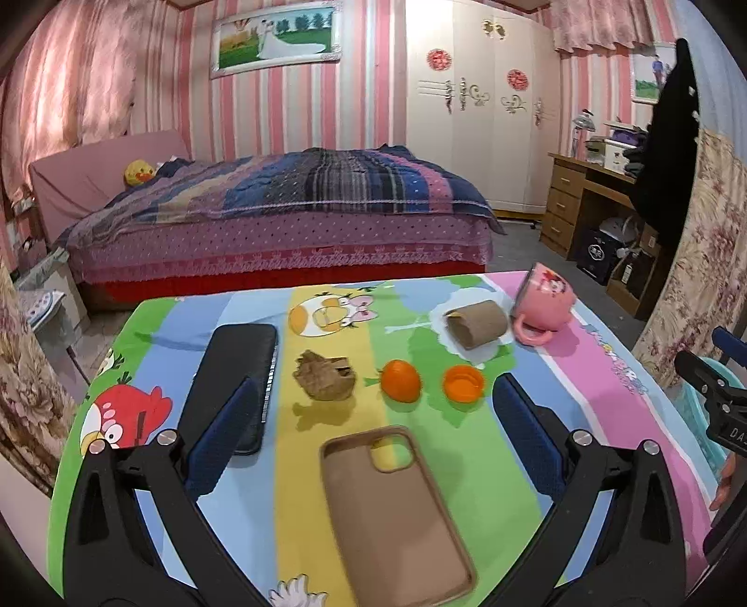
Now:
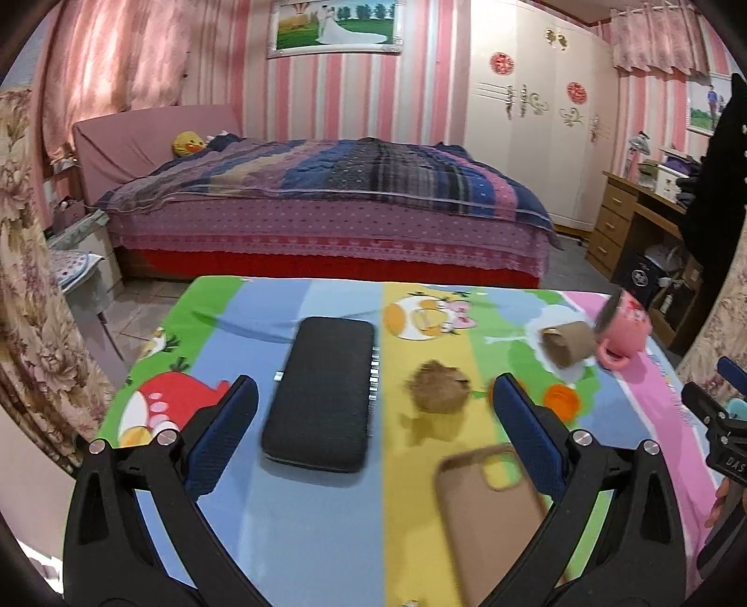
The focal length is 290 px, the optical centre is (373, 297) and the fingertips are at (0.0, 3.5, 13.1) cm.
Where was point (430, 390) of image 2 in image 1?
[312, 378]
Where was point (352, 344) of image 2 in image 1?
[254, 345]
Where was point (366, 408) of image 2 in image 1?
[262, 399]
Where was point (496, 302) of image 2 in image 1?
[401, 292]
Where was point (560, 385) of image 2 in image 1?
[464, 366]
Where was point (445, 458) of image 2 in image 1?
[330, 441]
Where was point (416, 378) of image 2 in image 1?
[299, 369]
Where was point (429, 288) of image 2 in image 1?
[336, 287]
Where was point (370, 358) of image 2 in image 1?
[270, 356]
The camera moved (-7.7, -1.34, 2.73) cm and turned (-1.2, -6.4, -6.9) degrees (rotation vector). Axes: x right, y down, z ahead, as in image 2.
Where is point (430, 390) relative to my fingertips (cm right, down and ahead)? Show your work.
Match in image 1: (312, 378)
Lens distortion: too large to triangulate
Depth: about 21.2 cm
Right of the camera: about 4.4 cm
Down from the camera: about 7.2 cm
Offset = (right, down, depth) - fingertips = (4.4, 7.2, 21.2) - (0.0, 3.5, 13.1) = (4.4, 3.7, 8.1) cm
Between the fingers? no
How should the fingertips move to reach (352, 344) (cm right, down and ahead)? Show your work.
Match in image 1: (254, 345)
Lens distortion: too large to triangulate
Depth: about 26.7 cm
Right of the camera = (x - centre x) * depth / focal length = (352 - 373) * 26.7 / 290 = -1.9 cm
Down from the camera = (y - centre y) * depth / focal length = (344 - 297) * 26.7 / 290 = 4.3 cm
Offset = (right, down, depth) - fingertips = (-1.9, 4.3, 26.7) - (0.0, 3.5, 13.1) = (-1.9, 0.8, 13.6) cm
Between the fingers? no
